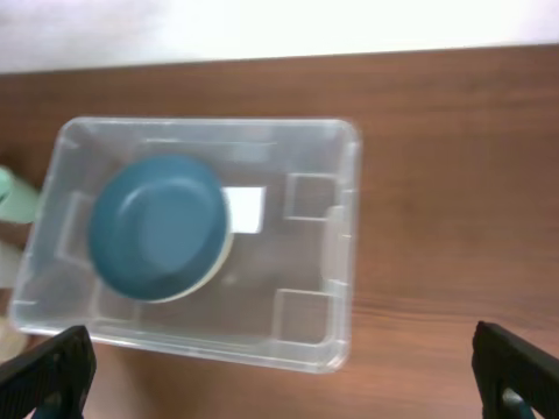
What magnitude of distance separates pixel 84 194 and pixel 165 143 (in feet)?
0.448

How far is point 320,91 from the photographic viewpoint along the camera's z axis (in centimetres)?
61.1

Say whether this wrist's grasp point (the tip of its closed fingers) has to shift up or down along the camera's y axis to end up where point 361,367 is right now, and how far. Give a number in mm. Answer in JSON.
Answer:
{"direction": "down", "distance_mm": 167}

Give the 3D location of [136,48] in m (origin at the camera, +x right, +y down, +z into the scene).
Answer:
(-0.251, -0.284, 0.656)

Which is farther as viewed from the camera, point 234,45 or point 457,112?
point 234,45

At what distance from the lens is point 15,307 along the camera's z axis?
42.8 centimetres

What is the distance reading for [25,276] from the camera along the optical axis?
439 mm

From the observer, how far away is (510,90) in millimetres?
559

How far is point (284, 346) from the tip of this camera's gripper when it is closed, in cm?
43.0

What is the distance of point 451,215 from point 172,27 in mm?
515

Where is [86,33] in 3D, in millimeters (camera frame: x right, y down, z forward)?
(-326, -298, 626)

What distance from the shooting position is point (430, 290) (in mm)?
495

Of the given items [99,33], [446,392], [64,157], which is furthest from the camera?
[99,33]

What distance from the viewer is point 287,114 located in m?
0.608

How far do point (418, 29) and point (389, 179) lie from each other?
0.241m

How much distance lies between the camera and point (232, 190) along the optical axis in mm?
581

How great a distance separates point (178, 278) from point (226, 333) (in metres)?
0.101

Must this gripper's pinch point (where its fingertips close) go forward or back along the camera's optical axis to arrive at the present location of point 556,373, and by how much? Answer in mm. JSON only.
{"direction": "back", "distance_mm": 29}

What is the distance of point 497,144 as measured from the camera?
53.8 cm

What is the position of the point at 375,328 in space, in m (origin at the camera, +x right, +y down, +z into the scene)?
(0.125, 0.155, 0.493)

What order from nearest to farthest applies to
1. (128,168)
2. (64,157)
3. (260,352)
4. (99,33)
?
(260,352), (64,157), (128,168), (99,33)

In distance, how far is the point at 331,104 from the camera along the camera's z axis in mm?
601

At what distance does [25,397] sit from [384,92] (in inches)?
23.76

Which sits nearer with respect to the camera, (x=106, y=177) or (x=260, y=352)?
(x=260, y=352)

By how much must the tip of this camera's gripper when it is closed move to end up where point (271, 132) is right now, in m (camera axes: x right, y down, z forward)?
(-0.008, -0.130, 0.373)

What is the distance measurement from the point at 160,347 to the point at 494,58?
61.9 cm

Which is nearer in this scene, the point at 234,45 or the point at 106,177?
the point at 106,177
